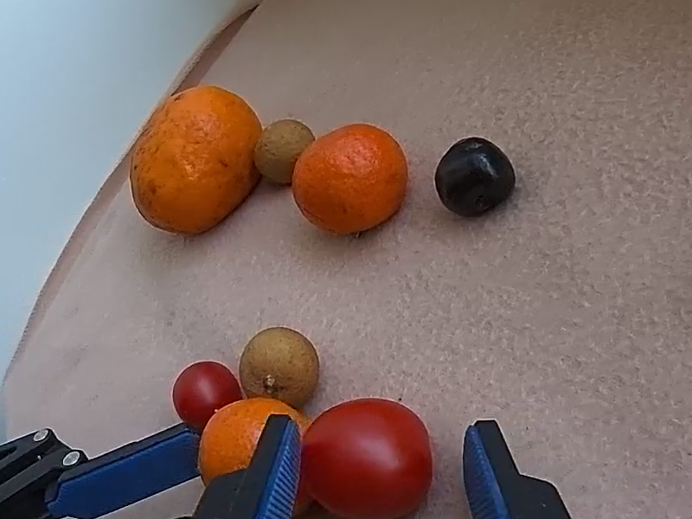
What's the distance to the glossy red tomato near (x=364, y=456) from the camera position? About 11.9 centimeters.
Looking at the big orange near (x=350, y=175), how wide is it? About 4.1 centimeters.
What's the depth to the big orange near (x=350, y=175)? About 17.1 centimeters.
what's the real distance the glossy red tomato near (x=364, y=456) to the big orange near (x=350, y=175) About 9.3 centimeters.
